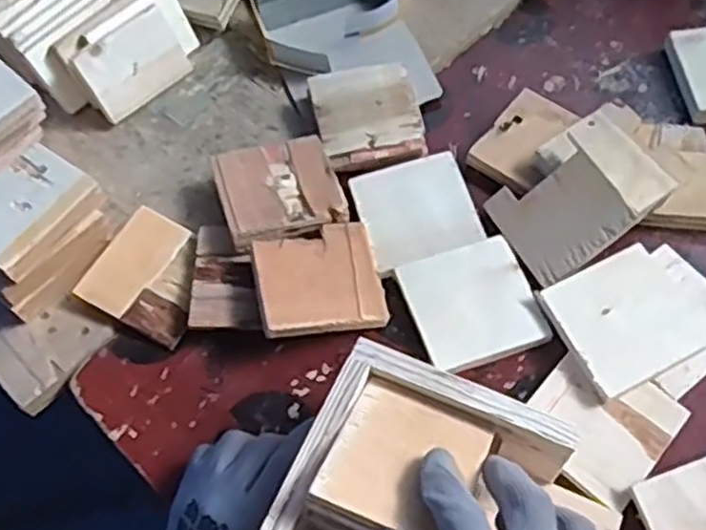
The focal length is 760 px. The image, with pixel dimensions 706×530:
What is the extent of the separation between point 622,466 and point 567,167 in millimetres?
219

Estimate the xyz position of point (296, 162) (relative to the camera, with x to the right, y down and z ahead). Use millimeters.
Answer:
(-44, -81, 611)

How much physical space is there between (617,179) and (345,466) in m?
0.32

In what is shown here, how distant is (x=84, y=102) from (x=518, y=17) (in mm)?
400

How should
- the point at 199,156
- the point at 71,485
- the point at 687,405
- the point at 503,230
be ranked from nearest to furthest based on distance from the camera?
the point at 687,405 → the point at 503,230 → the point at 199,156 → the point at 71,485

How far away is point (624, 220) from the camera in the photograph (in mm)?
538

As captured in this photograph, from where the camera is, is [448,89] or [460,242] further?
[448,89]

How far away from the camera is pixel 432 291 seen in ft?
1.87

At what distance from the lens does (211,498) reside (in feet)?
1.50

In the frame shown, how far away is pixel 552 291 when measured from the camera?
0.55m

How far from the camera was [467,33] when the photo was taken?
0.70 meters

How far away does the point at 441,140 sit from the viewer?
2.111 feet

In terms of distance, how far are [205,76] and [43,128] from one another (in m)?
0.14

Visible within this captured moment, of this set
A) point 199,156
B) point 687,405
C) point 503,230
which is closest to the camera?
point 687,405

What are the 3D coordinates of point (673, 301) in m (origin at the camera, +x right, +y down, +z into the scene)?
(0.233, 0.026, 0.543)

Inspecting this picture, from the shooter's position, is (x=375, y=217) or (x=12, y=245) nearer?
(x=12, y=245)

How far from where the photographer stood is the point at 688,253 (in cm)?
58.4

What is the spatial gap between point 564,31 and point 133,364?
47.9 cm

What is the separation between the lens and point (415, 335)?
1.851 feet

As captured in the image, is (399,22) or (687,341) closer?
(687,341)

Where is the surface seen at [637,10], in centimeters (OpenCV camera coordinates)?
(26.6, -23.6, 70.4)

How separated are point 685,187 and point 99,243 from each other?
0.45m

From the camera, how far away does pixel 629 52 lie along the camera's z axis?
2.232 feet
